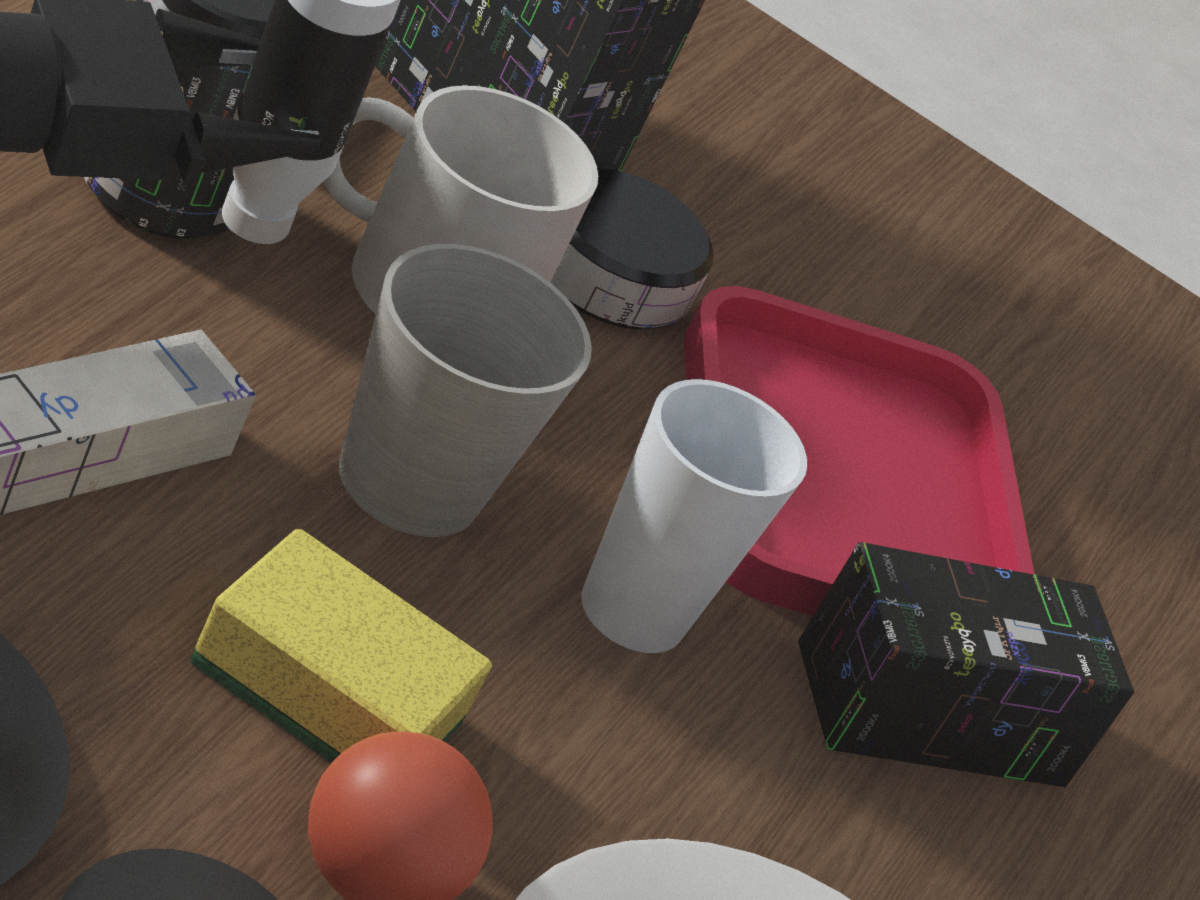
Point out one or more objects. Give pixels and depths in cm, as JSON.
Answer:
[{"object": "mug", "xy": [488, 157], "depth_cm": 138.3}, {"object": "box", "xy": [963, 666], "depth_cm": 122.7}]

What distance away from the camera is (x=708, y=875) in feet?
3.749

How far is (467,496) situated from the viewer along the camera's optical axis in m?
1.237

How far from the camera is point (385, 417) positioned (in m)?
1.214

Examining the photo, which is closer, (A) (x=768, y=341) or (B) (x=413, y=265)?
(B) (x=413, y=265)

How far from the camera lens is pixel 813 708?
1.267 metres

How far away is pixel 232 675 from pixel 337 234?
1.021 ft

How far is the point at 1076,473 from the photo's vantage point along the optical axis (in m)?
1.476

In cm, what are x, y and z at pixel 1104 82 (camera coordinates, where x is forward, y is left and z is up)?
(358.2, -60.7, 44.2)

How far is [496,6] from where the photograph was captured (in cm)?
142.8

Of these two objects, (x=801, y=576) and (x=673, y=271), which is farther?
(x=673, y=271)

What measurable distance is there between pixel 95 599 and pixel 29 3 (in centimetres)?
39.5

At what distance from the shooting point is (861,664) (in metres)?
1.235

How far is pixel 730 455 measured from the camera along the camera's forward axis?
1245mm

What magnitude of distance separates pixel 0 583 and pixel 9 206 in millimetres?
234

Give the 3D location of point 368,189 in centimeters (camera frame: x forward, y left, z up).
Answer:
(142.1, 11.1, 12.4)

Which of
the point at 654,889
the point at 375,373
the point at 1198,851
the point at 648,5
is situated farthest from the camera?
the point at 648,5

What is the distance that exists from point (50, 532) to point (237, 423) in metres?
0.099
